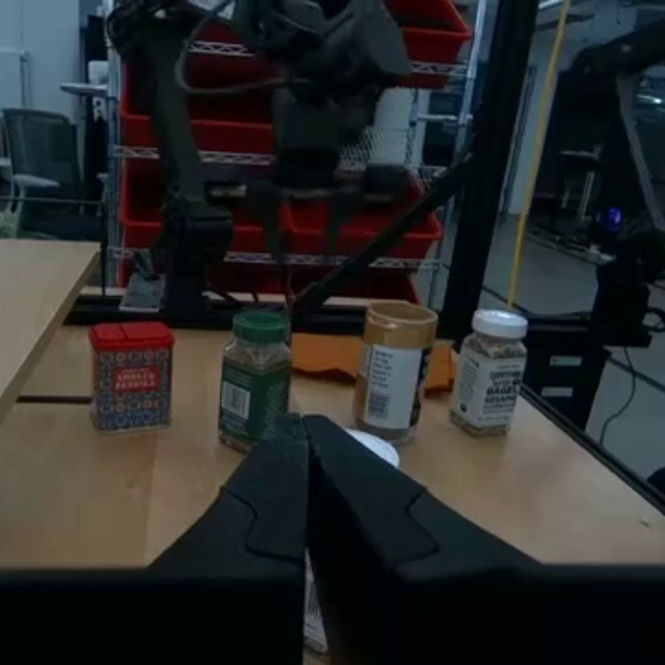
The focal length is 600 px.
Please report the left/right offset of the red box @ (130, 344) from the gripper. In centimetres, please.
left 10.9 centimetres
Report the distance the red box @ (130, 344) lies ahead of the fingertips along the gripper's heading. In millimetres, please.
about 352 millimetres
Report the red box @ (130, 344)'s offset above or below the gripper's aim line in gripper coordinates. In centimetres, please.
down 11.2 centimetres
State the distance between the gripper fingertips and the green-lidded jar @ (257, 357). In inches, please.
about 13.6 inches
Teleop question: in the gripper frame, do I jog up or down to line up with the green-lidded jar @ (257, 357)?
down
